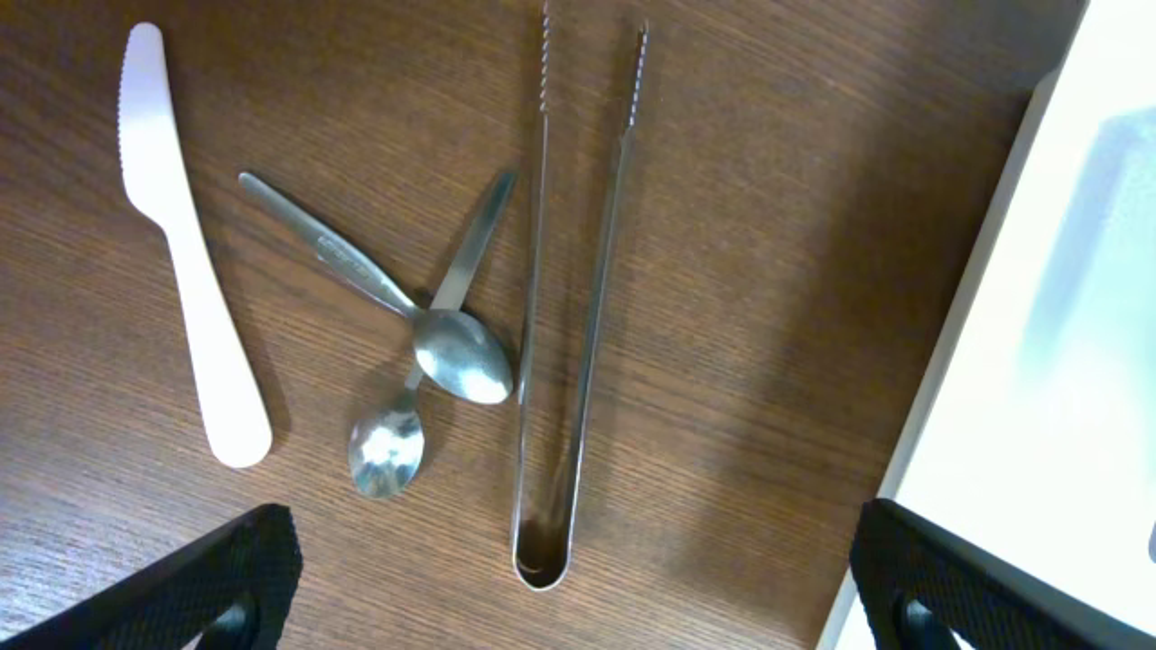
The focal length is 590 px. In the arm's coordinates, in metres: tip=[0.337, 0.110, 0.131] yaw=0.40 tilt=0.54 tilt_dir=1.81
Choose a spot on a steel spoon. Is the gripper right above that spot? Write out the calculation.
Steel spoon: pixel (463, 362)
Going straight down, the gripper lands at: (542, 438)
Gap right in the image ~ -0.031 m
Gap up in the image ~ 0.029 m
Image right, in the arm's axes = (cos(yaw), sin(yaw)) = (cos(0.40), sin(0.40)) = (0.921, 0.389)
Image up, in the arm's axes = (-sin(yaw), cos(yaw)) = (-0.389, 0.921)
Move = gap right * image right + gap up * image up = -0.031 * (0.921, 0.389) + 0.029 * (-0.389, 0.921) = (-0.040, 0.015) m
New position = tip + move = (0.337, 0.110) + (-0.040, 0.015) = (0.297, 0.125) m
Distance to move = sqrt((-0.040)**2 + 0.015**2) = 0.043 m
Lined up (within 0.02 m)? 0.043 >= 0.02, so no
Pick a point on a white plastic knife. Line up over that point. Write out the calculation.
White plastic knife: pixel (235, 416)
Going straight down, the gripper lands at: (542, 438)
Gap right in the image ~ -0.113 m
Gap up in the image ~ 0.009 m
Image right, in the arm's axes = (cos(yaw), sin(yaw)) = (cos(0.40), sin(0.40)) = (0.921, 0.389)
Image up, in the arm's axes = (-sin(yaw), cos(yaw)) = (-0.389, 0.921)
Move = gap right * image right + gap up * image up = -0.113 * (0.921, 0.389) + 0.009 * (-0.389, 0.921) = (-0.108, -0.036) m
New position = tip + move = (0.337, 0.110) + (-0.108, -0.036) = (0.229, 0.074) m
Distance to move = sqrt((-0.108)**2 + (-0.036)**2) = 0.114 m
Lined up already (within 0.02 m)? 0.114 >= 0.02, so no
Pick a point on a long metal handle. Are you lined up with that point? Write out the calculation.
Long metal handle: pixel (338, 253)
Going straight down, the gripper lands at: (542, 438)
Gap right in the image ~ -0.081 m
Gap up in the image ~ 0.071 m
Image right, in the arm's axes = (cos(yaw), sin(yaw)) = (cos(0.40), sin(0.40)) = (0.921, 0.389)
Image up, in the arm's axes = (-sin(yaw), cos(yaw)) = (-0.389, 0.921)
Move = gap right * image right + gap up * image up = -0.081 * (0.921, 0.389) + 0.071 * (-0.389, 0.921) = (-0.102, 0.034) m
New position = tip + move = (0.337, 0.110) + (-0.102, 0.034) = (0.235, 0.144) m
Distance to move = sqrt((-0.102)**2 + 0.034**2) = 0.108 m
Lined up (within 0.02 m)? 0.108 >= 0.02, so no
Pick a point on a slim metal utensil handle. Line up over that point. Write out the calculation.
Slim metal utensil handle: pixel (539, 575)
Going straight down, the gripper lands at: (542, 438)
Gap right in the image ~ 0.000 m
Gap up in the image ~ -0.054 m
Image right, in the arm's axes = (cos(yaw), sin(yaw)) = (cos(0.40), sin(0.40)) = (0.921, 0.389)
Image up, in the arm's axes = (-sin(yaw), cos(yaw)) = (-0.389, 0.921)
Move = gap right * image right + gap up * image up = 0.000 * (0.921, 0.389) + (-0.054) * (-0.389, 0.921) = (0.021, -0.050) m
New position = tip + move = (0.337, 0.110) + (0.021, -0.050) = (0.358, 0.060) m
Distance to move = sqrt(0.021**2 + (-0.050)**2) = 0.054 m
Lined up already (within 0.02 m)? 0.054 >= 0.02, so no
